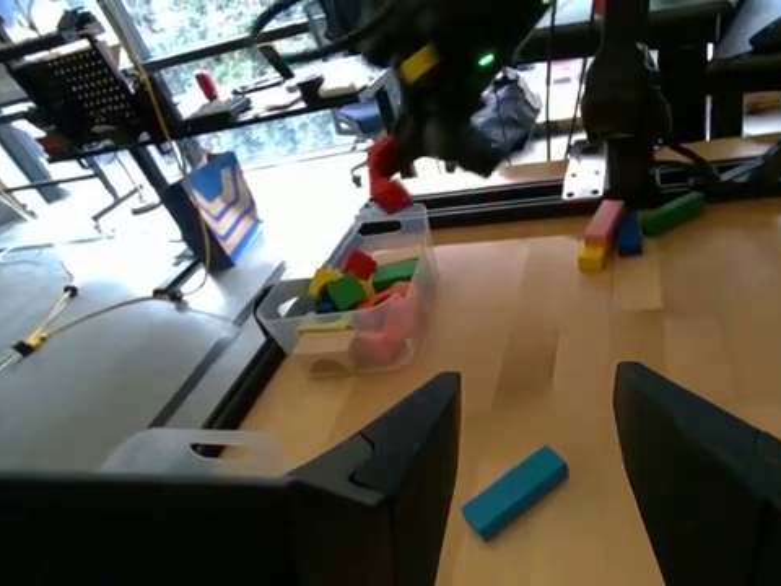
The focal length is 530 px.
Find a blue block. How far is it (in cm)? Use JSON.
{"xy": [516, 490], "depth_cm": 35.6}
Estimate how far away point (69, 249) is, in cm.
350.3
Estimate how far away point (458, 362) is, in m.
0.494
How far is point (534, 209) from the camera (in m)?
0.669
